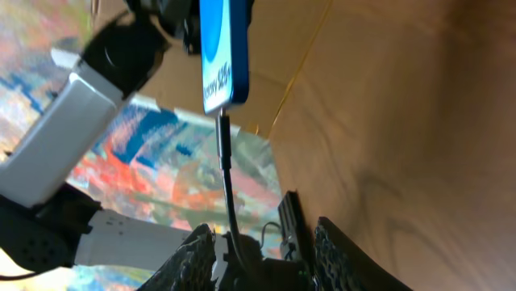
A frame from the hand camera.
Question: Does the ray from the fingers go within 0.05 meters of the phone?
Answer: No

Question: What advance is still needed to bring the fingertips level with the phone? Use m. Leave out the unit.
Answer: 0.056

